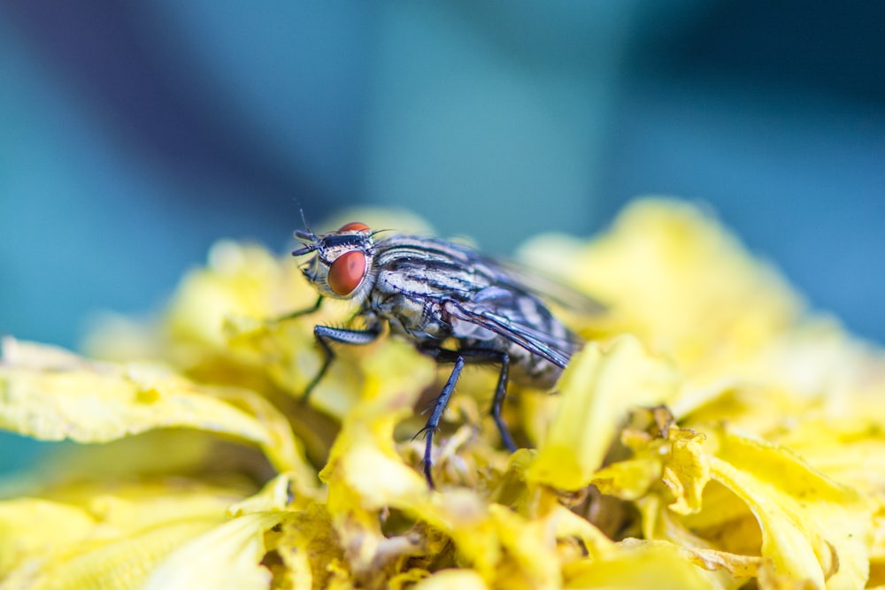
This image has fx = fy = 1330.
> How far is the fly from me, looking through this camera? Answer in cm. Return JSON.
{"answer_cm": 5}
